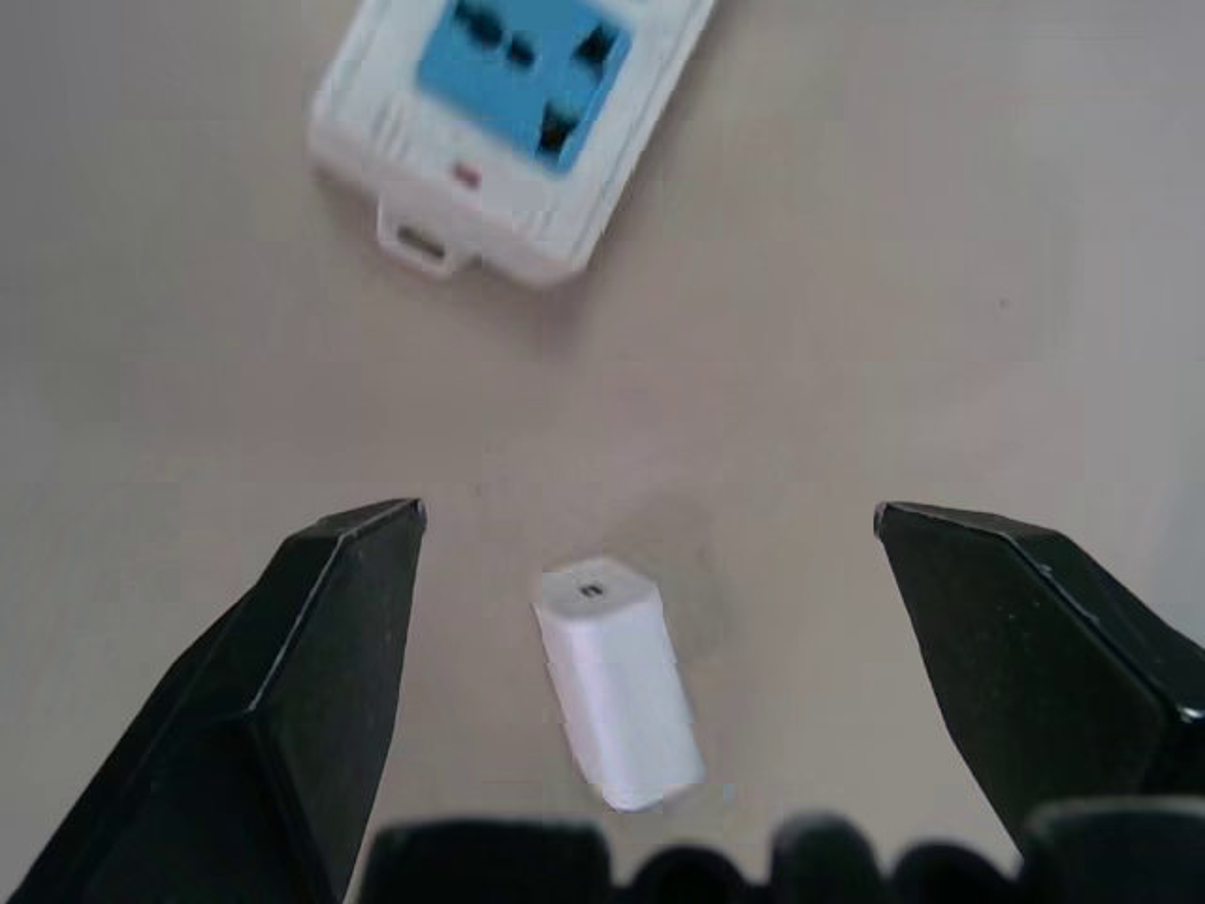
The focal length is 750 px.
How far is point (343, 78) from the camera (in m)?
0.136
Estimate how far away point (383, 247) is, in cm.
17.2
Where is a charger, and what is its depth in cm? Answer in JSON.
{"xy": [620, 684], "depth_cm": 17.2}
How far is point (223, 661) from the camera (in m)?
0.062
